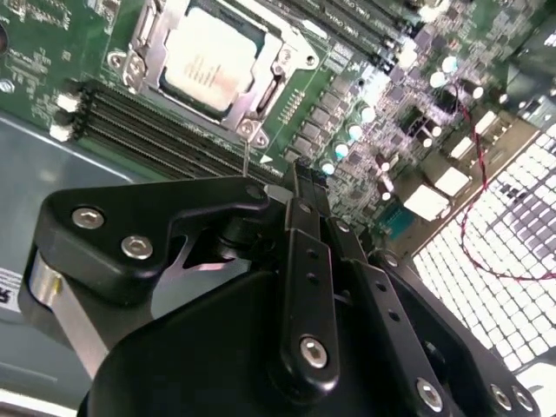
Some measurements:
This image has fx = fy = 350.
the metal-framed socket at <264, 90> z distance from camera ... 19.5 centimeters.
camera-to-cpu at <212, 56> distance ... 18.3 centimeters.
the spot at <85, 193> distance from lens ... 7.7 centimeters.
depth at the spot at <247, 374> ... 6.1 centimeters.
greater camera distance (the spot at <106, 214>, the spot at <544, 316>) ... The spot at <544, 316>.
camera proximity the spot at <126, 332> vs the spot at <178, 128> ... The spot at <126, 332>.
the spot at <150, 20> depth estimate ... 17.6 centimeters.
